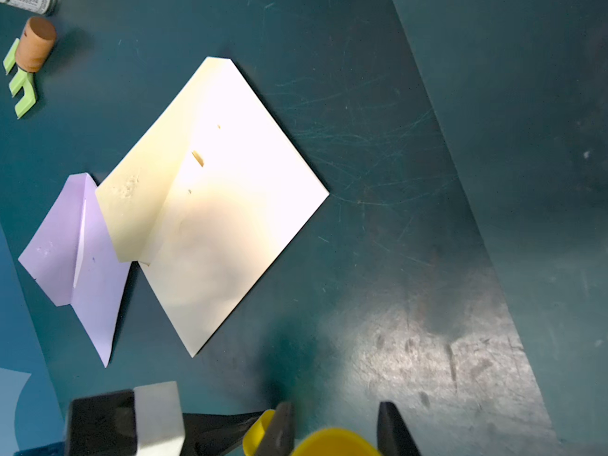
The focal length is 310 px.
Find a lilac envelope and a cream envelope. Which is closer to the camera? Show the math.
Lilac envelope: at (69, 258), depth ≈ 40.9 cm
Cream envelope: at (212, 192), depth ≈ 24.6 cm
Depths: 24.6 < 40.9
Answer: cream envelope
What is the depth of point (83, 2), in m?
0.297
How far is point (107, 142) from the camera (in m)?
0.319
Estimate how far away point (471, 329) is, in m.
0.162
